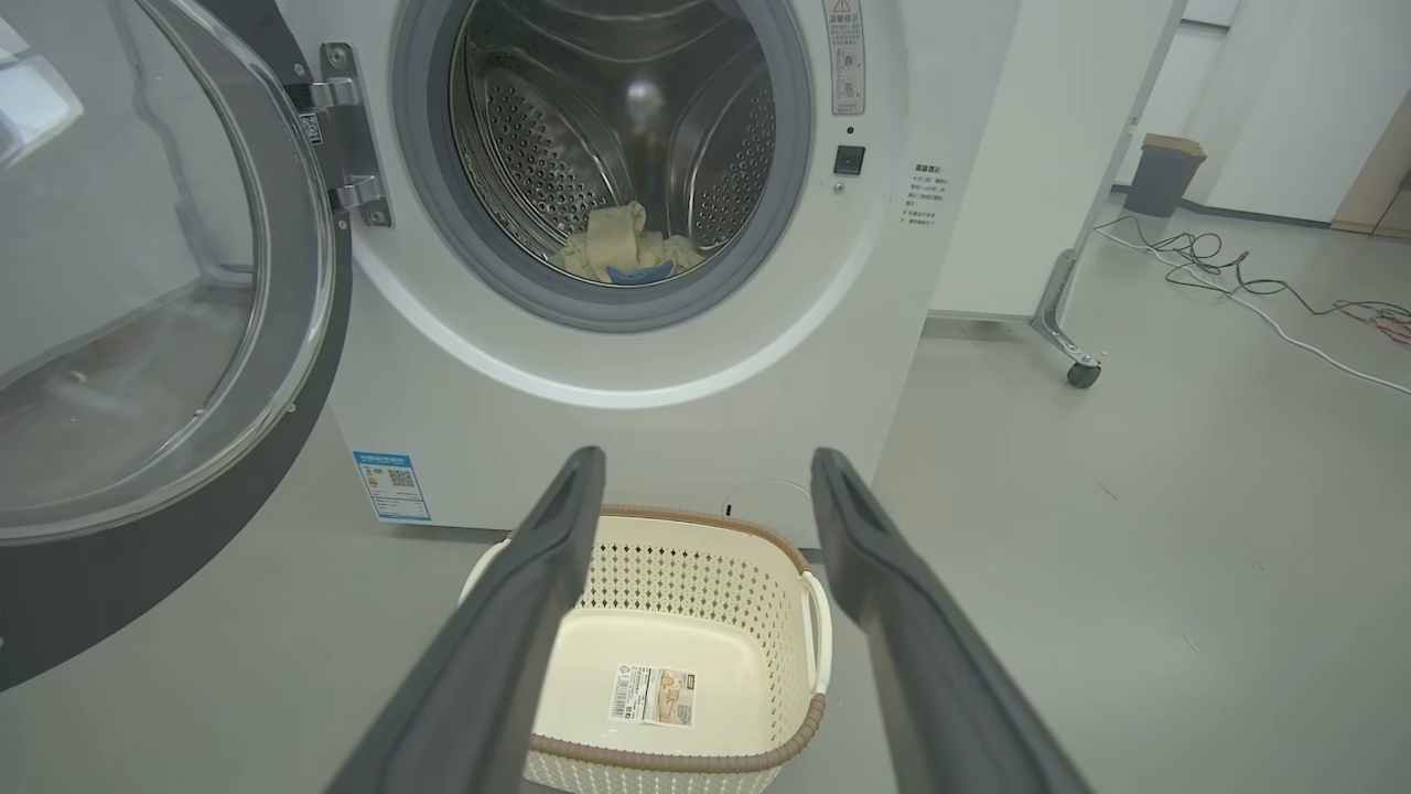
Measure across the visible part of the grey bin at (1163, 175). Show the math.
True size ≈ 25.2 cm
Edges: (1138, 168), (1189, 184)
Size in pixels = √((1189 - 1138)² + (184 - 168)²) = 53 px
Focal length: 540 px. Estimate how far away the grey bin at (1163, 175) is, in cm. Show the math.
Distance from the camera = focal length × true size / size in pixels = 540 × 25.2 / 53 = 256.8 cm
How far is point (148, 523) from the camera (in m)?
0.300
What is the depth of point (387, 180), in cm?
43.8
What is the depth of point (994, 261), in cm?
114.9
